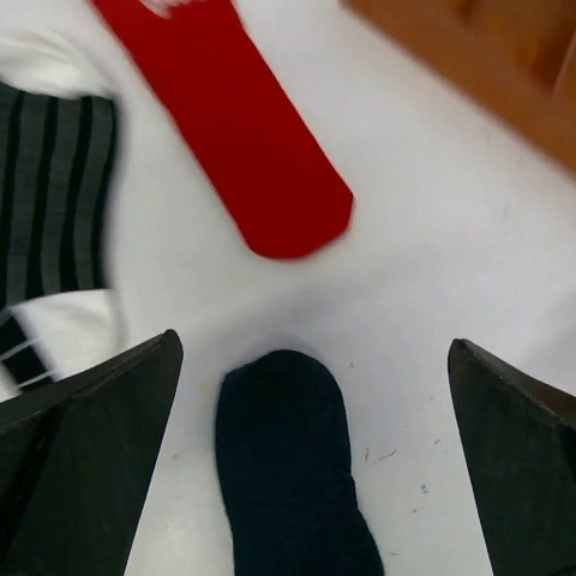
Question: If the red sock at pixel (287, 198) and the striped sock at pixel (36, 161) swapped places, which one would move rightward in the picture, the red sock at pixel (287, 198) or the striped sock at pixel (36, 161)?
Answer: The striped sock

Question: Using only one horizontal arrow key, which one, right or left, walks a crosshair from the red sock at pixel (287, 198) onto the striped sock at pixel (36, 161)?
Answer: Left

